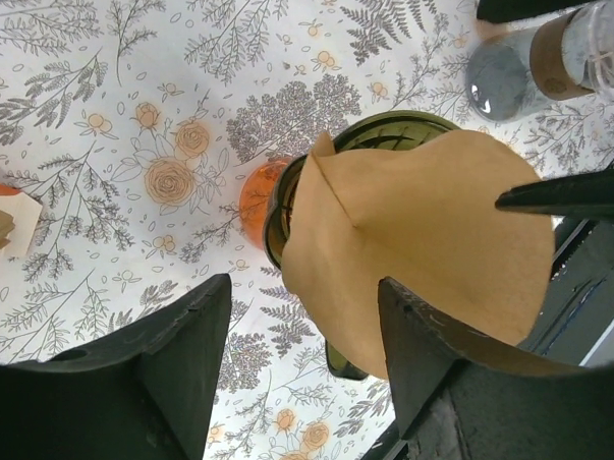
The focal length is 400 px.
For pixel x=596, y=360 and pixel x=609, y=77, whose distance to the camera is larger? pixel x=596, y=360
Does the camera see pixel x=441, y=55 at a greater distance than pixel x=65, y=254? yes
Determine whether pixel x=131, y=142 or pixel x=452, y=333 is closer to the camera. pixel x=452, y=333
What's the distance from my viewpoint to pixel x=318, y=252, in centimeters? 14.9 centimeters
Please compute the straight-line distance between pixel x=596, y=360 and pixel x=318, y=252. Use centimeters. 54.5 centimeters
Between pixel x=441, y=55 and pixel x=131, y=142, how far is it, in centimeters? 31.0 centimeters
